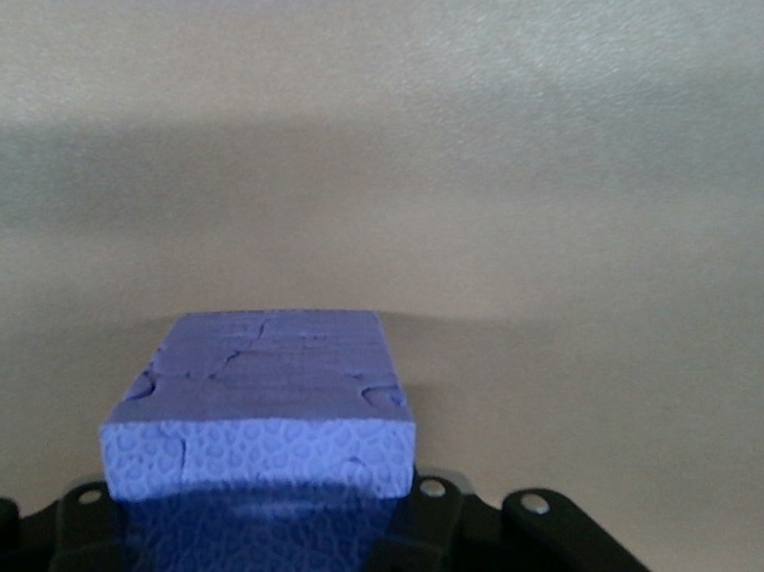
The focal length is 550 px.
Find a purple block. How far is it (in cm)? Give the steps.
Pixel: (284, 395)
Endpoints: (116, 406), (405, 403)
Size in the image = √((405 - 116)² + (406 - 403)²) = 289 px
Physical size ≈ 6.1 cm
Depth = focal length × physical size / size in the image = 550 × 6.1 / 289 = 11.6 cm
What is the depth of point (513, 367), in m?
0.165
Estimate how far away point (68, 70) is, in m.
0.149
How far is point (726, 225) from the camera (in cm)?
15.4
